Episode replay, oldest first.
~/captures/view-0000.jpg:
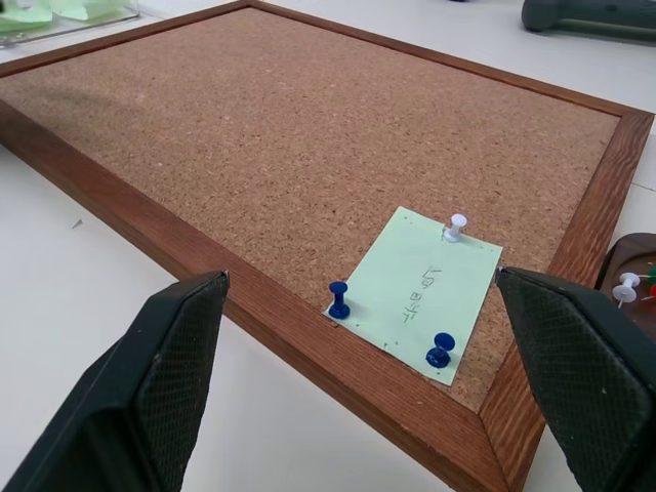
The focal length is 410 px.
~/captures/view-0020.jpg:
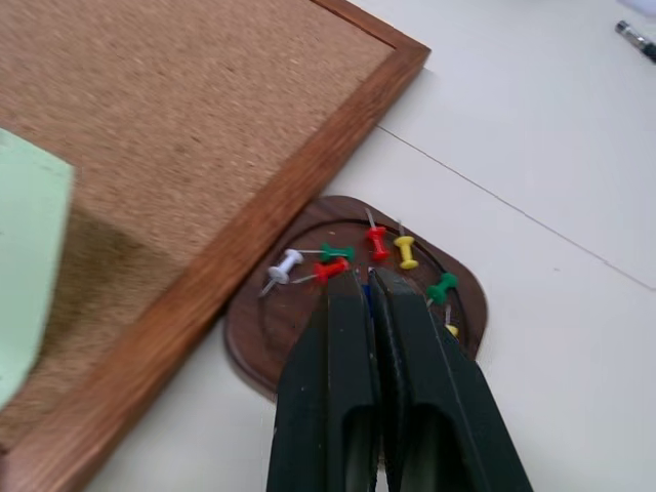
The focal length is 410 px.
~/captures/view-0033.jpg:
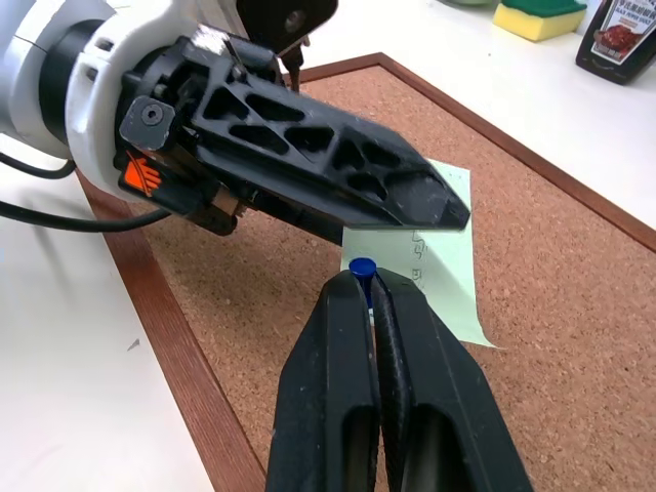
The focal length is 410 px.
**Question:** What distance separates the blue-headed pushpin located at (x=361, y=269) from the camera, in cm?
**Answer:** Looking through the camera, the blue-headed pushpin located at (x=361, y=269) is about 9.4 cm away.

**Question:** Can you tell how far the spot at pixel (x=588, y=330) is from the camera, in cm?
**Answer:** The depth of the spot at pixel (x=588, y=330) is 20.5 cm.

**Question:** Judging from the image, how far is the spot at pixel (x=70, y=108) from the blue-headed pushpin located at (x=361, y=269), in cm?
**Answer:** distance from the spot at pixel (x=70, y=108) to the blue-headed pushpin located at (x=361, y=269) is roughly 10.0 cm

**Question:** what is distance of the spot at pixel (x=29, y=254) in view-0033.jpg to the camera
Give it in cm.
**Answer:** The spot at pixel (x=29, y=254) in view-0033.jpg sits 21.7 cm from the camera.

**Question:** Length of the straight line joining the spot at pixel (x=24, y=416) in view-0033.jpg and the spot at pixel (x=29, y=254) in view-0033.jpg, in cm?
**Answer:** The Euclidean distance from the spot at pixel (x=24, y=416) in view-0033.jpg to the spot at pixel (x=29, y=254) in view-0033.jpg measures 9.2 cm.

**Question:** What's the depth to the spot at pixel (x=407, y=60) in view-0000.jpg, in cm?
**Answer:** From the look of it, the spot at pixel (x=407, y=60) in view-0000.jpg is 33.3 cm from the camera.

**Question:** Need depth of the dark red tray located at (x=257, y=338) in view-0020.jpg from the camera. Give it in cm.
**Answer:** Along the camera's viewing axis, the dark red tray located at (x=257, y=338) in view-0020.jpg is 13.4 cm out.

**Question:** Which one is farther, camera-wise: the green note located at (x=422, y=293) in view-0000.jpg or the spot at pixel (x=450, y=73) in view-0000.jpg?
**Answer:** For the green note located at (x=422, y=293) in view-0000.jpg versus the spot at pixel (x=450, y=73) in view-0000.jpg, the deeper object is the spot at pixel (x=450, y=73) in view-0000.jpg.

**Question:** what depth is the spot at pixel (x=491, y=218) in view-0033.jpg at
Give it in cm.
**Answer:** The spot at pixel (x=491, y=218) in view-0033.jpg lies at roughly 25.4 cm from the camera.

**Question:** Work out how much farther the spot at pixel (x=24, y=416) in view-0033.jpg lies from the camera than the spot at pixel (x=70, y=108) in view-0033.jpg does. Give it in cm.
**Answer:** Depth-wise, the spot at pixel (x=24, y=416) in view-0033.jpg exceeds the spot at pixel (x=70, y=108) in view-0033.jpg by 4.5 cm.

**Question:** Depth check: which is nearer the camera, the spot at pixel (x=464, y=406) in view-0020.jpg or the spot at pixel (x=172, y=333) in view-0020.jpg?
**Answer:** Weighing the spot at pixel (x=464, y=406) in view-0020.jpg against the spot at pixel (x=172, y=333) in view-0020.jpg for camera distance, the nearer is the spot at pixel (x=464, y=406) in view-0020.jpg.

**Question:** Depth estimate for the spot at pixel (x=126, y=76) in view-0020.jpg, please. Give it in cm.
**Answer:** The camera sees the spot at pixel (x=126, y=76) in view-0020.jpg at a depth of 17.9 cm.

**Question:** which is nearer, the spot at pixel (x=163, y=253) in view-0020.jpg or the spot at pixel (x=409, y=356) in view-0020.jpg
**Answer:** Between the spot at pixel (x=163, y=253) in view-0020.jpg and the spot at pixel (x=409, y=356) in view-0020.jpg, the lens is nearest to the spot at pixel (x=409, y=356) in view-0020.jpg.

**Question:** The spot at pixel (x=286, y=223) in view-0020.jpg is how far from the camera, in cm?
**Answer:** The distance from the camera to the spot at pixel (x=286, y=223) in view-0020.jpg comes out to 15.9 cm.

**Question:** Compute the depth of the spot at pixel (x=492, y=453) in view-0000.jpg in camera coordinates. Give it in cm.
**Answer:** Along the camera's viewing axis, the spot at pixel (x=492, y=453) in view-0000.jpg is 11.6 cm out.

